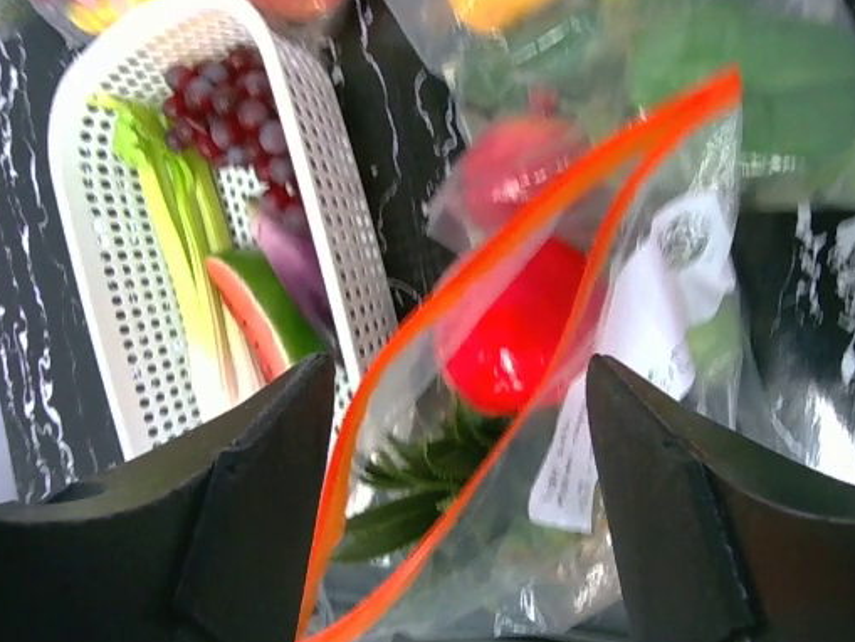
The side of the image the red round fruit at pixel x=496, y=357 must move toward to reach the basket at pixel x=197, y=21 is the left.
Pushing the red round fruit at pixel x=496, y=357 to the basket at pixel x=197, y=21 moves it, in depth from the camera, farther
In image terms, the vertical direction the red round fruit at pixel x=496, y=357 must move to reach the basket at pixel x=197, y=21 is up.
